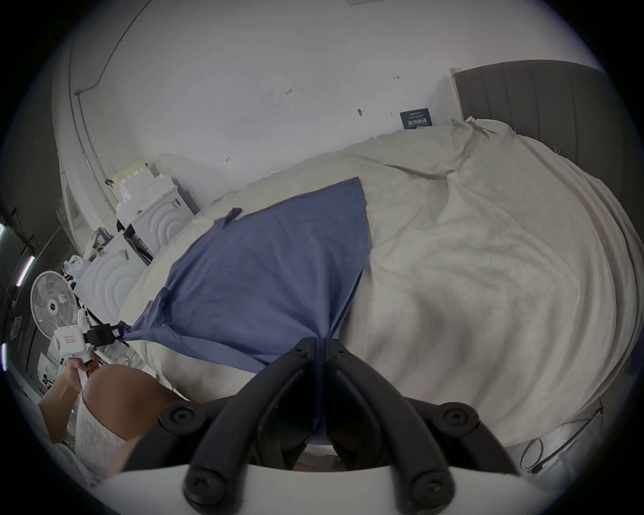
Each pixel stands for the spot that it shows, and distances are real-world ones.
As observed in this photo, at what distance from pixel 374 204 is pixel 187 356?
1.426 ft

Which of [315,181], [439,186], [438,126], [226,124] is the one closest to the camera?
[439,186]

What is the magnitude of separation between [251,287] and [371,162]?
476 mm

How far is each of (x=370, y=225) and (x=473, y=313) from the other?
205mm

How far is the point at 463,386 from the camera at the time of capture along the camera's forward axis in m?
0.10

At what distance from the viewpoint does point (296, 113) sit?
923 mm

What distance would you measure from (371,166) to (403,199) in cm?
23.1

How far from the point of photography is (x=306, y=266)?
0.872 ft

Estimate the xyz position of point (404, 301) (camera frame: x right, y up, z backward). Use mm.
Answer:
(87, -46, -185)

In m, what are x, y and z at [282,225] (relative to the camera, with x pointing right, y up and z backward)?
(-0.085, 0.069, -0.400)

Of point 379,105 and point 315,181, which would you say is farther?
point 379,105

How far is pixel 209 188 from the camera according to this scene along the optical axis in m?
1.40

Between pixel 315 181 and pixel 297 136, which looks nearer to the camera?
pixel 315 181

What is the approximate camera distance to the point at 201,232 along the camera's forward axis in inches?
29.42

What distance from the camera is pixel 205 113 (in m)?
0.93

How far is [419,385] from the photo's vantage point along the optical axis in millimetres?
123

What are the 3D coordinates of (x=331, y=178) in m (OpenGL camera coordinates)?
(0.027, 0.240, -0.545)

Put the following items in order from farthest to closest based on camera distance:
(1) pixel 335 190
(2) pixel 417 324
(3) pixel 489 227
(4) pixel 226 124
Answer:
(4) pixel 226 124
(1) pixel 335 190
(3) pixel 489 227
(2) pixel 417 324

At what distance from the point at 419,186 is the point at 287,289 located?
0.31m

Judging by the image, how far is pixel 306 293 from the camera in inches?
9.12

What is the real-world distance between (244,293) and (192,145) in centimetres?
157.3

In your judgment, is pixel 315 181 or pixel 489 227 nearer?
pixel 489 227

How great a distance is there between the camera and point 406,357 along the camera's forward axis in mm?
145
